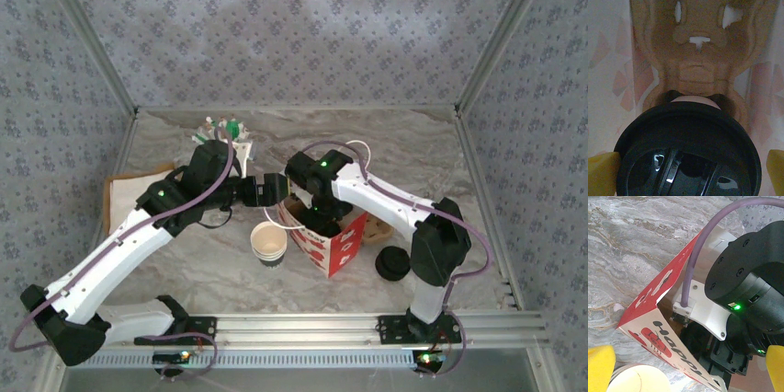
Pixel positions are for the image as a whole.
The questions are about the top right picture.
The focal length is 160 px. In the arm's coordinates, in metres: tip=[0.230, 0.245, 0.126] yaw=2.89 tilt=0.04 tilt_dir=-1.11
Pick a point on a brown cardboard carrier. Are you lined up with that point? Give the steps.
Brown cardboard carrier: pixel (700, 69)
Spot straight below the gripper: (694, 158)
Gap right in the image ≈ 0.005 m
Gap up in the image ≈ 0.035 m
Image right, in the arm's axes = (cos(yaw), sin(yaw)) = (cos(2.89), sin(2.89)) = (-0.969, 0.249)
Image up, in the arm's axes = (-sin(yaw), cos(yaw)) = (-0.249, -0.969)
Move = gap right · image right + gap up · image up = 0.005 · (-0.969, 0.249) + 0.035 · (-0.249, -0.969) = (-0.014, -0.033) m
New position = tip + move = (0.230, 0.245) + (-0.014, -0.033) = (0.216, 0.212) m
Length of the move = √((-0.014)² + (-0.033)²) = 0.036 m
Lined up (within 0.02 m)? 0.036 ≥ 0.02, so no
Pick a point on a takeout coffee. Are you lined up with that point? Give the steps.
Takeout coffee: pixel (688, 151)
Spot straight below the gripper: (694, 158)
Gap right in the image ≈ -0.002 m
Gap up in the image ≈ 0.017 m
Image right, in the arm's axes = (cos(yaw), sin(yaw)) = (cos(2.89), sin(2.89)) = (-0.969, 0.249)
Image up, in the arm's axes = (-sin(yaw), cos(yaw)) = (-0.249, -0.969)
Move = gap right · image right + gap up · image up = -0.002 · (-0.969, 0.249) + 0.017 · (-0.249, -0.969) = (-0.002, -0.017) m
New position = tip + move = (0.230, 0.245) + (-0.002, -0.017) = (0.228, 0.228) m
Length of the move = √((-0.002)² + (-0.017)²) = 0.017 m
Lined up (within 0.02 m)? 0.017 < 0.02, so yes
